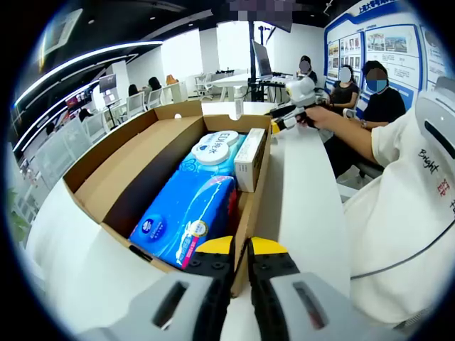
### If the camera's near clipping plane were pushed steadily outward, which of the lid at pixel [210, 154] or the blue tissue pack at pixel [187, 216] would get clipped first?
the blue tissue pack

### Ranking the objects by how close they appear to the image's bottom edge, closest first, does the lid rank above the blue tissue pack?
no

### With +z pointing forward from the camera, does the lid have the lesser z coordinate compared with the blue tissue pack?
no

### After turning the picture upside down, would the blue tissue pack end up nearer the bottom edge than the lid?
no

